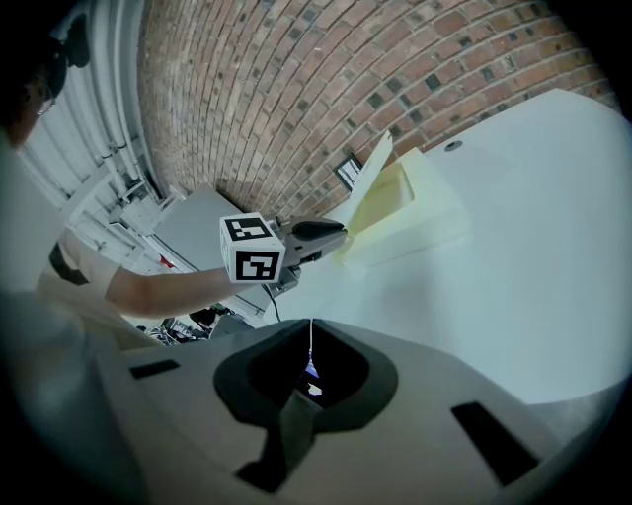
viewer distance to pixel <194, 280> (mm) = 208
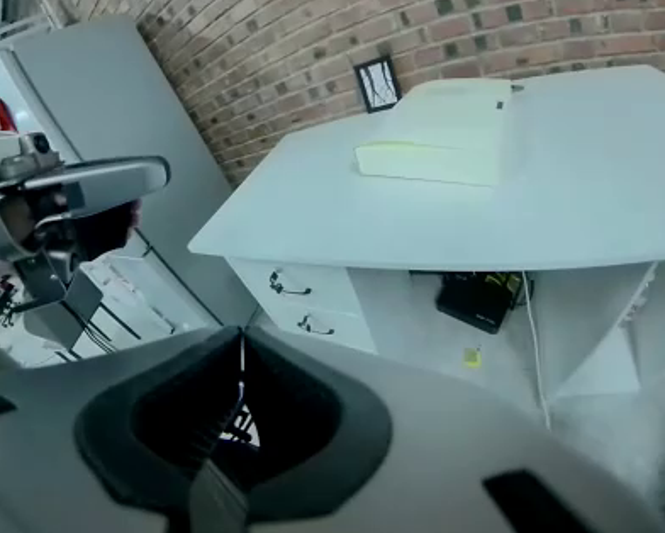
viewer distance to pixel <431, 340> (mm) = 1009
